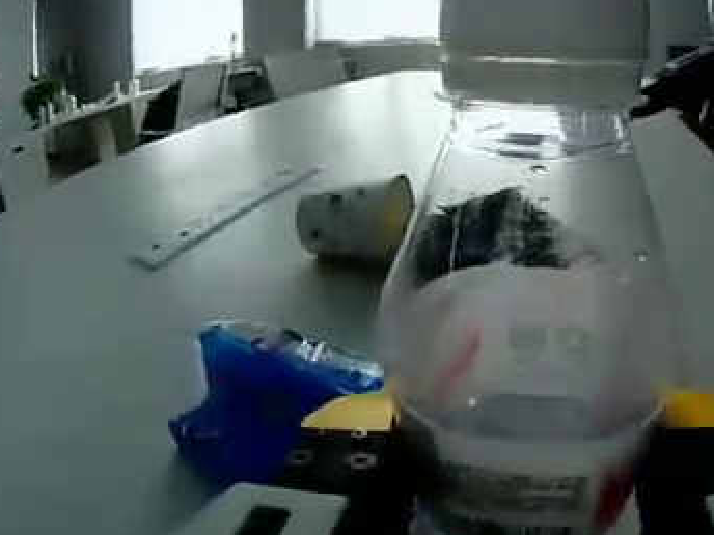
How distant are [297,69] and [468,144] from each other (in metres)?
1.723

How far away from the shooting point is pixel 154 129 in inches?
94.65

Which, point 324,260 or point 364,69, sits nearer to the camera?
point 324,260

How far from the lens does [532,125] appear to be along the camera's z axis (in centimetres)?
6.0

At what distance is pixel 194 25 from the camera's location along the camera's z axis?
3.246m

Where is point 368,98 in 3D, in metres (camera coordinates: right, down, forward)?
(0.015, -0.457, 1.153)

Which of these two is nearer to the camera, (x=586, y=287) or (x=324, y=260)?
(x=586, y=287)

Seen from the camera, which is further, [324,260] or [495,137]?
[324,260]

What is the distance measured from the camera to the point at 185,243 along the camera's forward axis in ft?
1.376

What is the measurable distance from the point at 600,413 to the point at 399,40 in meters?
2.760

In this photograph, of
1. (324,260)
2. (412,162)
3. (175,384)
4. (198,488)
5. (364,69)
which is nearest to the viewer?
(198,488)

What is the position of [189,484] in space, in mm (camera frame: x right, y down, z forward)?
(-89, 103, 185)

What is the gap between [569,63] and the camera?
5.2 cm

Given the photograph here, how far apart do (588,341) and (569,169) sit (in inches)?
1.08

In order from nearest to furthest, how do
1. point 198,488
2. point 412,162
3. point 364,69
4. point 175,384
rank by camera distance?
point 198,488 < point 175,384 < point 412,162 < point 364,69

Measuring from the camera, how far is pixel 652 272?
63 millimetres

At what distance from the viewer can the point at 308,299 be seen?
315mm

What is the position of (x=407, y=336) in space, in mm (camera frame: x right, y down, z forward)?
(9, 12, 79)

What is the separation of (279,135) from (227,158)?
0.148 m

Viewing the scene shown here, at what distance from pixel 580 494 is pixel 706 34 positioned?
247.4cm

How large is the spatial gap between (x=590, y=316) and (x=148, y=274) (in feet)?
1.279

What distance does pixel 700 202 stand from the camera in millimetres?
363

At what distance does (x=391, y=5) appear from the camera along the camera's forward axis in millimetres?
2400
